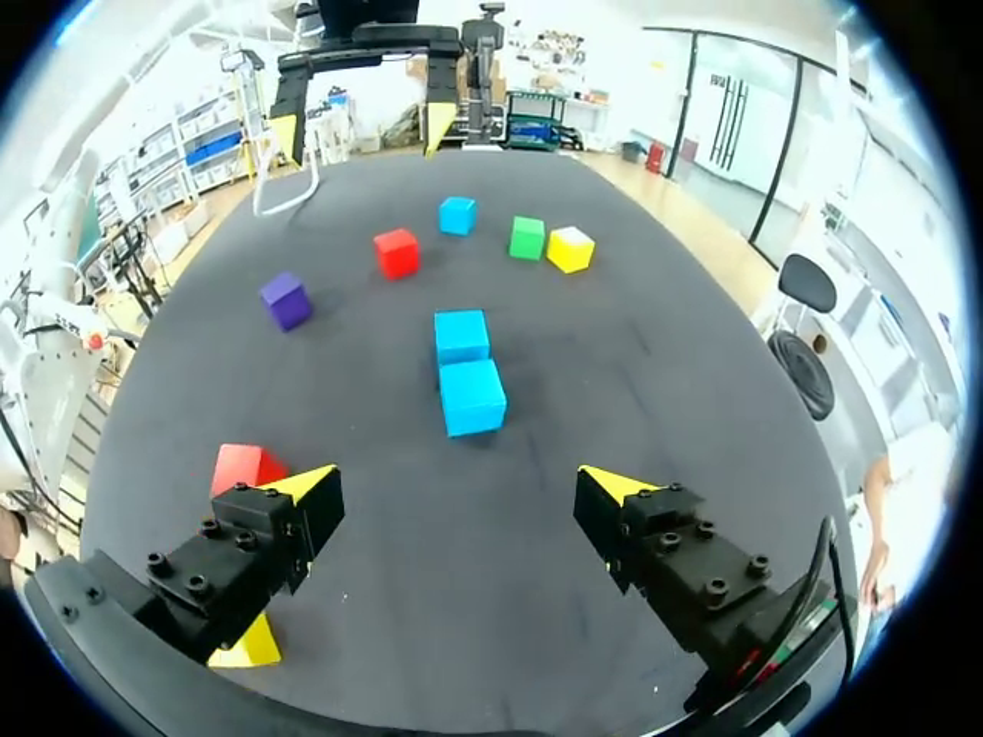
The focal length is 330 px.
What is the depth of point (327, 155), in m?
2.04
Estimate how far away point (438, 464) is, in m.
0.17
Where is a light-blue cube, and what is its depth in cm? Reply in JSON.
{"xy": [472, 395], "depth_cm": 16.5}
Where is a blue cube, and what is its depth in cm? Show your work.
Pixel: (463, 330)
Edges: (435, 339), (487, 334)
Size in the image = sqrt((487 - 435)^2 + (339 - 334)^2) = 52 px
True size: about 3.1 cm
Distance = focal length * true size / size in the image = 330 * 3.1 / 52 = 19.7 cm
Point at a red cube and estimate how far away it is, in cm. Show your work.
Pixel: (397, 249)
Edges: (378, 260), (418, 248)
Size in the image = sqrt((418 - 378)^2 + (260 - 248)^2) = 42 px
True size: about 3.5 cm
Distance = focal length * true size / size in the image = 330 * 3.5 / 42 = 27.5 cm
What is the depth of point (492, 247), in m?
0.31
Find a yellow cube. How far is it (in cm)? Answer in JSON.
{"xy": [569, 249], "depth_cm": 27.1}
